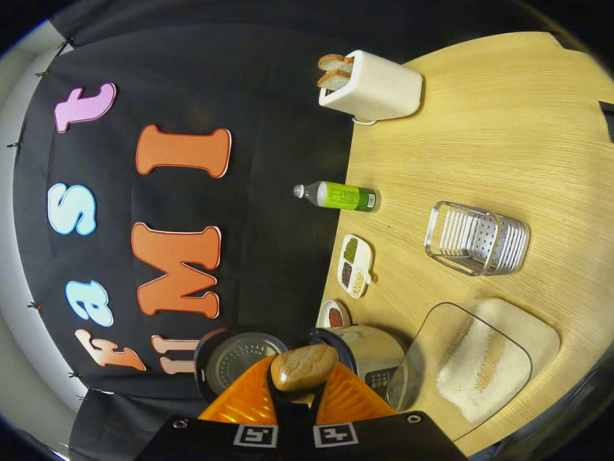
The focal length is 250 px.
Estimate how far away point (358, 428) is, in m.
0.06
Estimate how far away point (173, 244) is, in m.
0.76
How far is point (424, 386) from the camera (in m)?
0.33
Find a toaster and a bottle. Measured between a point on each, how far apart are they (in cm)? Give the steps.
Toaster: at (372, 88), depth ≈ 35.7 cm
Bottle: at (338, 194), depth ≈ 55.2 cm
Offset across the image ≈ 19.6 cm
Depth offset = 55.2 − 35.7 = 19.5 cm
Distance = √(offset across the image² + depth offset²) = √(19.6² + 19.5²) = 27.6 cm
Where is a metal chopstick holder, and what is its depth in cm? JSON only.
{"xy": [478, 237], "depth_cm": 26.4}
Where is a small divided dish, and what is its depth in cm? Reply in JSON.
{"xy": [354, 266], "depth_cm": 66.9}
